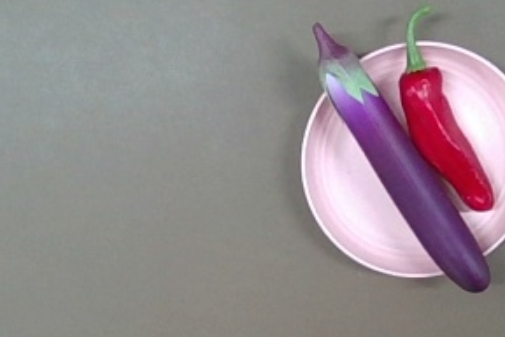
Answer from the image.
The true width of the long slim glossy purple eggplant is 3.6 cm.
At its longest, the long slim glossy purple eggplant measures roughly 25.2 cm.
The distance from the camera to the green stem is 55.2 cm.
